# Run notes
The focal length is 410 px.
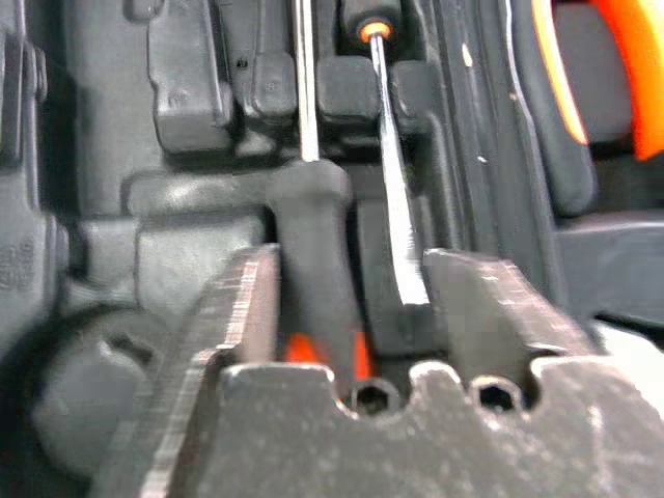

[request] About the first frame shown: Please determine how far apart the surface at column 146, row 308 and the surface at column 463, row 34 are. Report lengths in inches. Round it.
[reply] 5
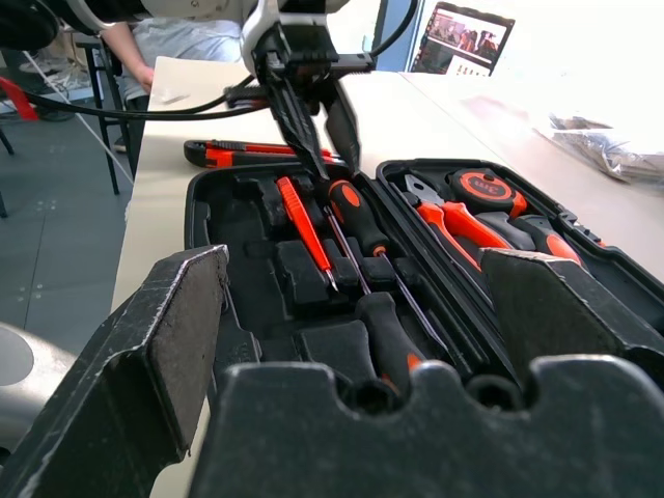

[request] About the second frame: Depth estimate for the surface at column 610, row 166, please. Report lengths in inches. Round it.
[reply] 19
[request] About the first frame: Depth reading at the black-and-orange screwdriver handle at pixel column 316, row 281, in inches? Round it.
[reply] 4
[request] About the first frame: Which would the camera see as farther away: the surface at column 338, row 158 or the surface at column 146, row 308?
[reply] surface at column 338, row 158
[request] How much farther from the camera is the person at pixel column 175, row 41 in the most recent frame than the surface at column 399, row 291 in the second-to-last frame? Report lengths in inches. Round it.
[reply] 39
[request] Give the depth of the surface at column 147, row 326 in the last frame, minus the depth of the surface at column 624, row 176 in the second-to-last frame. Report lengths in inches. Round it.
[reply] -3
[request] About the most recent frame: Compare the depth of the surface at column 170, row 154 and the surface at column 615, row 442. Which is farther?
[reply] surface at column 170, row 154
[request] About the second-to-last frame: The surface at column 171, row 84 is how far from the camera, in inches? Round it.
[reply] 4
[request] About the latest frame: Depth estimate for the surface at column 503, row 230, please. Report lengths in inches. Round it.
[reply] 12
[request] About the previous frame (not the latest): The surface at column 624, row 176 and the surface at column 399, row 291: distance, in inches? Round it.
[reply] 3
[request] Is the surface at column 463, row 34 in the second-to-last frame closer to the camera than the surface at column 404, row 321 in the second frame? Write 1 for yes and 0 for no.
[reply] 1
